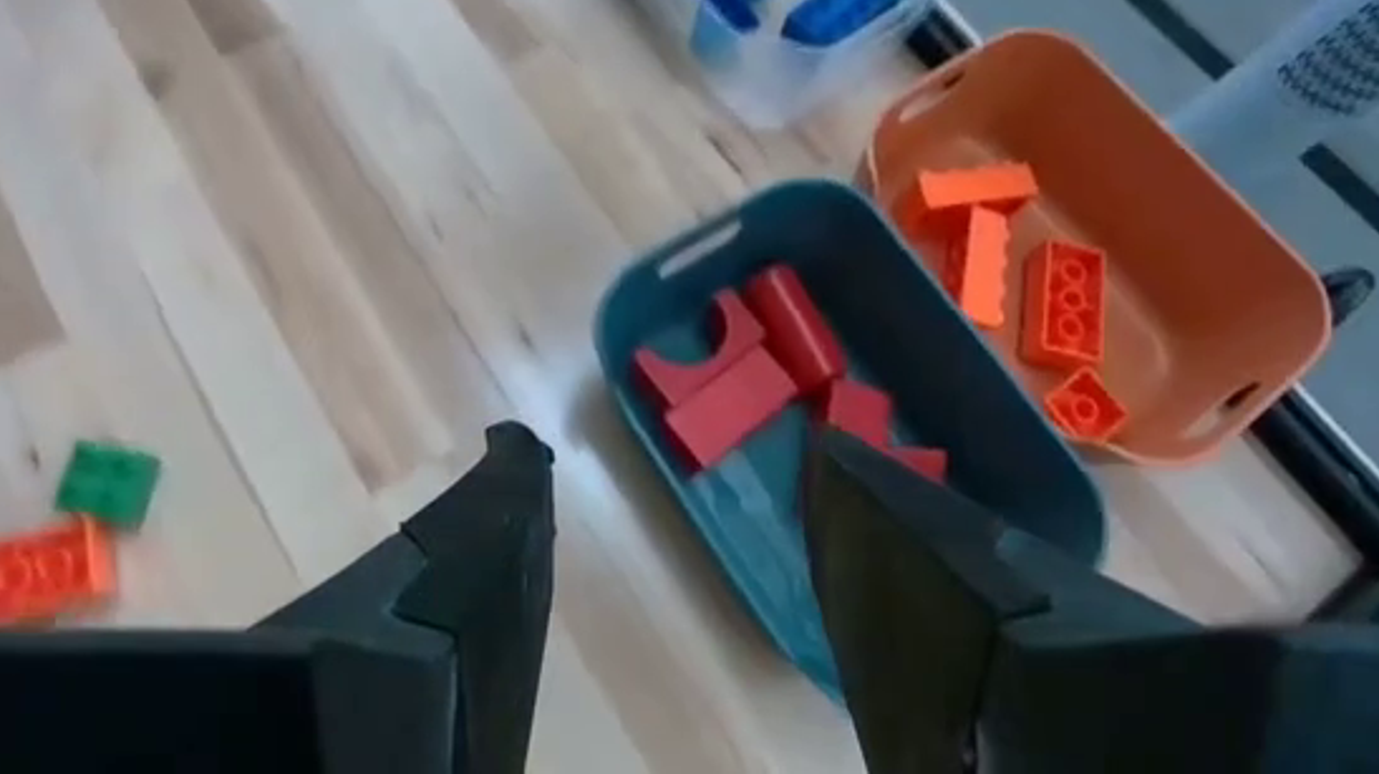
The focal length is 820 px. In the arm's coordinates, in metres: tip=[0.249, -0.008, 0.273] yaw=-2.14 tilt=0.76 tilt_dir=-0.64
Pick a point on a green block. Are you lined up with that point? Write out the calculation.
Green block: pixel (112, 472)
Going straight down, the gripper lands at: (577, 609)
Offset right in the picture ≈ -0.206 m
Offset up in the picture ≈ 0.053 m
Picture right, in the arm's axes = (cos(yaw), sin(yaw)) = (cos(-2.14), sin(-2.14)) = (-0.539, -0.842)
Picture up, in the arm's axes = (-sin(yaw), cos(yaw)) = (0.842, -0.539)
Move = offset right × picture right + offset up × picture up = -0.206 × (-0.539, -0.842) + 0.053 × (0.842, -0.539) = (0.156, 0.145) m
Target = tip + move = (0.249, -0.008) + (0.156, 0.145) = (0.405, 0.137) m
Distance to move = √(0.156² + 0.145²) = 0.213 m
Lined up (within 0.02 m)? 0.213 ≥ 0.02, so no
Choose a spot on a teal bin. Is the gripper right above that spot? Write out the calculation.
Teal bin: pixel (807, 223)
Going straight down, the gripper lands at: (577, 609)
Offset right in the picture ≈ 0.105 m
Offset up in the picture ≈ 0.170 m
Picture right, in the arm's axes = (cos(yaw), sin(yaw)) = (cos(-2.14), sin(-2.14)) = (-0.539, -0.842)
Picture up, in the arm's axes = (-sin(yaw), cos(yaw)) = (0.842, -0.539)
Move = offset right × picture right + offset up × picture up = 0.105 × (-0.539, -0.842) + 0.170 × (0.842, -0.539) = (0.087, -0.180) m
Target = tip + move = (0.249, -0.008) + (0.087, -0.180) = (0.336, -0.188) m
Distance to move = √(0.087² + (-0.180)²) = 0.200 m
Lined up (within 0.02 m)? 0.200 ≥ 0.02, so no
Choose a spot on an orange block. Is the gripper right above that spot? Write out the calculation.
Orange block: pixel (28, 576)
Going straight down, the gripper lands at: (577, 609)
Offset right in the picture ≈ -0.228 m
Offset up in the picture ≈ 0.008 m
Picture right, in the arm's axes = (cos(yaw), sin(yaw)) = (cos(-2.14), sin(-2.14)) = (-0.539, -0.842)
Picture up, in the arm's axes = (-sin(yaw), cos(yaw)) = (0.842, -0.539)
Move = offset right × picture right + offset up × picture up = -0.228 × (-0.539, -0.842) + 0.008 × (0.842, -0.539) = (0.130, 0.188) m
Target = tip + move = (0.249, -0.008) + (0.130, 0.188) = (0.379, 0.180) m
Distance to move = √(0.130² + 0.188²) = 0.229 m
Lined up (within 0.02 m)? 0.229 ≥ 0.02, so no
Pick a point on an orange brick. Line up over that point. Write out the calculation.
Orange brick: pixel (974, 260)
Going straight down, the gripper lands at: (577, 609)
Offset right in the picture ≈ 0.197 m
Offset up in the picture ≈ 0.165 m
Picture right, in the arm's axes = (cos(yaw), sin(yaw)) = (cos(-2.14), sin(-2.14)) = (-0.539, -0.842)
Picture up, in the arm's axes = (-sin(yaw), cos(yaw)) = (0.842, -0.539)
Move = offset right × picture right + offset up × picture up = 0.197 × (-0.539, -0.842) + 0.165 × (0.842, -0.539) = (0.033, -0.255) m
Target = tip + move = (0.249, -0.008) + (0.033, -0.255) = (0.282, -0.263) m
Distance to move = √(0.033² + (-0.255)²) = 0.257 m
Lined up before moving (within 0.02 m)? 0.257 ≥ 0.02, so no
